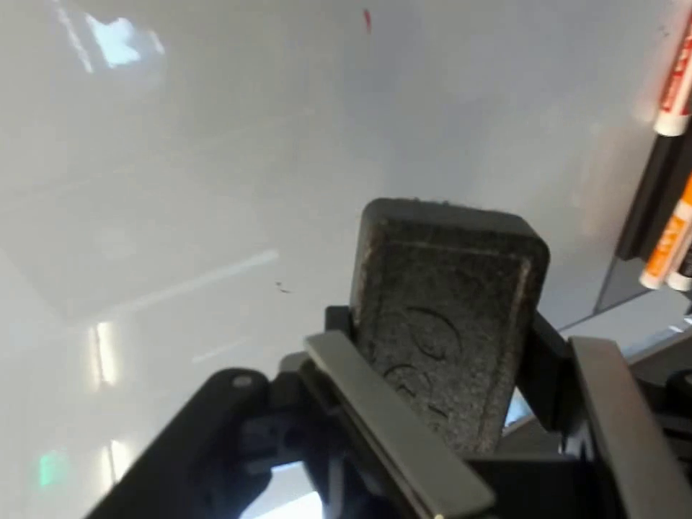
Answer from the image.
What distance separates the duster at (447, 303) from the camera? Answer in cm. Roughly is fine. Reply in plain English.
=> Roughly 14 cm from the viewpoint.
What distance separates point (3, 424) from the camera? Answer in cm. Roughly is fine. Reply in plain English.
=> Roughly 35 cm from the viewpoint.
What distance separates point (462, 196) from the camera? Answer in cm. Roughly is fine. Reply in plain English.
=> Roughly 36 cm from the viewpoint.
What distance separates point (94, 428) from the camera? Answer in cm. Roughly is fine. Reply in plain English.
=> Roughly 38 cm from the viewpoint.
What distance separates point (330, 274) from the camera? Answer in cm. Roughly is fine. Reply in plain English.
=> Roughly 36 cm from the viewpoint.
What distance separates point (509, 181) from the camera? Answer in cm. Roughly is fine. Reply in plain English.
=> Roughly 37 cm from the viewpoint.
